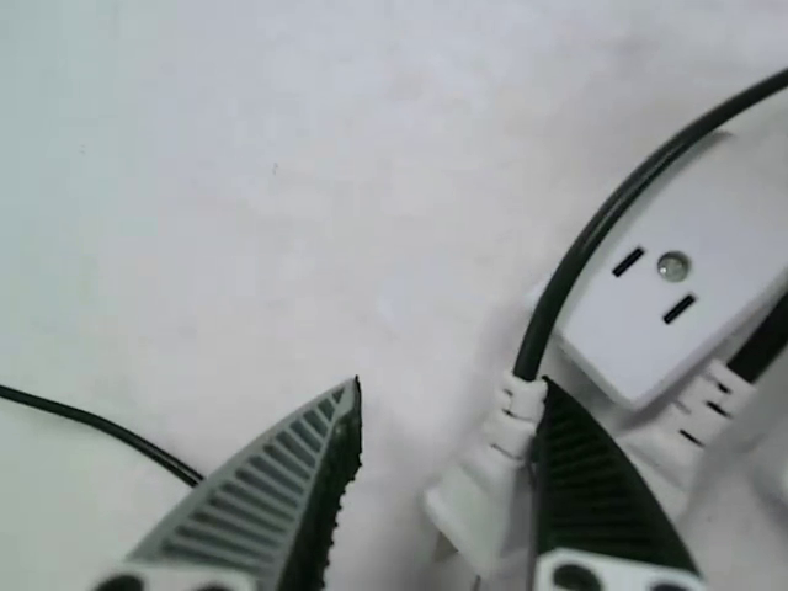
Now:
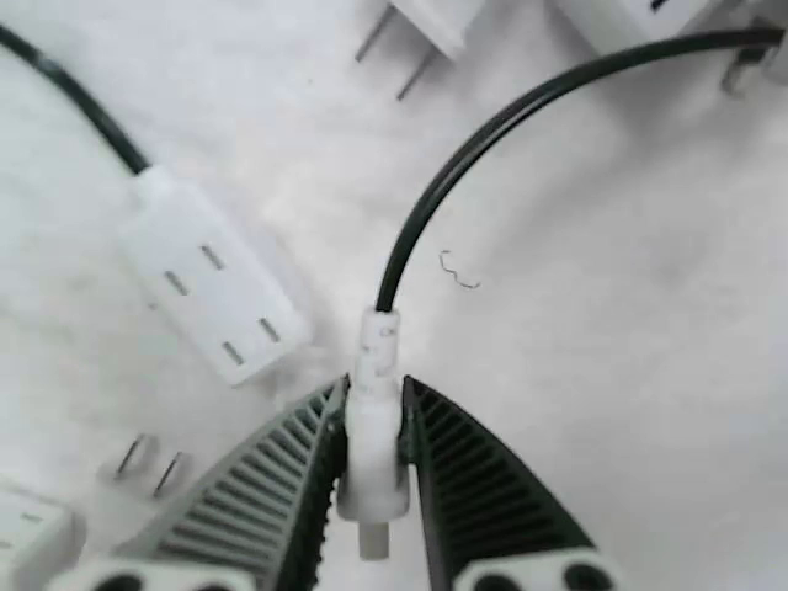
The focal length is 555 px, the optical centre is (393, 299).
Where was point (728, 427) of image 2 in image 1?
out of view
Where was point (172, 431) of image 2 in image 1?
out of view
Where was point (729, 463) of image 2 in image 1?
out of view
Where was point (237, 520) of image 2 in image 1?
on the gripper
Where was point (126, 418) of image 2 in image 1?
out of view
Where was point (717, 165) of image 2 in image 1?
out of view
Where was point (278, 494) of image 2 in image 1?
on the gripper
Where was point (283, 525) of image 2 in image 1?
on the gripper
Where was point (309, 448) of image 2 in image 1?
on the gripper
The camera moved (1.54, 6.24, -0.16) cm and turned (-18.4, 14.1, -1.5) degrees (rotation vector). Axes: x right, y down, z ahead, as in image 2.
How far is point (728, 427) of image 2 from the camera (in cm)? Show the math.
Same point in image 1: out of view, so can't triangulate
Depth by eye ≈ 16.1 cm
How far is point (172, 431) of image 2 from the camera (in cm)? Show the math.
Same point in image 1: out of view, so can't triangulate
Depth by eye ≈ 18.2 cm
